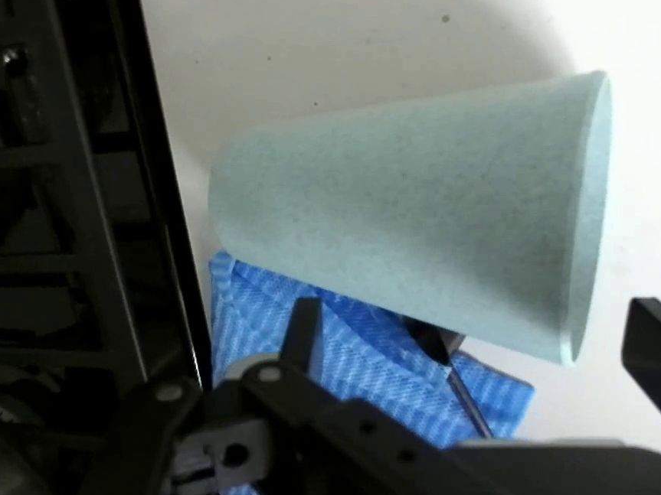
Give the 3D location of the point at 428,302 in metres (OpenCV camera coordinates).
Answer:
(0.030, 0.017, 0.167)

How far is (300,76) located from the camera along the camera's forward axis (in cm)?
24.1

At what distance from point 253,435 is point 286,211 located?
0.089 m

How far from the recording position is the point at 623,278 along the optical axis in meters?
0.212

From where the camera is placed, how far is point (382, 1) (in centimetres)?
21.8

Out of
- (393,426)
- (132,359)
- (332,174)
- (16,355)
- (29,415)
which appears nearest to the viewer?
(393,426)

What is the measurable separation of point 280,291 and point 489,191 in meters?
0.133

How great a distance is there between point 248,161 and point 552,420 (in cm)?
17.1

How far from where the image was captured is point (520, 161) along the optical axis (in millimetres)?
139

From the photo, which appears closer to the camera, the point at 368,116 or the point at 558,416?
the point at 368,116

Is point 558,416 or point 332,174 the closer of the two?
point 332,174

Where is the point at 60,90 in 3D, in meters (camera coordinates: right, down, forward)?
(-0.115, -0.067, 0.249)

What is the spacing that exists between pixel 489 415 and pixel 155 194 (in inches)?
7.62

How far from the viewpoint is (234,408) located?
11.4 centimetres

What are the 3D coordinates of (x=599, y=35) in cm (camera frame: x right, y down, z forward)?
(9.4, -7.4, 19.1)

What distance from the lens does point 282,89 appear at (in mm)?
246

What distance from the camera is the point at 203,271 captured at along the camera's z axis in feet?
0.953

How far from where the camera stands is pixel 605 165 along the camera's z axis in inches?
7.21

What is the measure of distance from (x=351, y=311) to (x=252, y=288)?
0.047 m

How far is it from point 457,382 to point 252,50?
0.548 feet

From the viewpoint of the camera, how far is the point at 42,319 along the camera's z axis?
1.143ft

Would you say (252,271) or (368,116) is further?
(252,271)

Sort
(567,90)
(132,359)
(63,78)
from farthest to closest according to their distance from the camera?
(132,359)
(63,78)
(567,90)
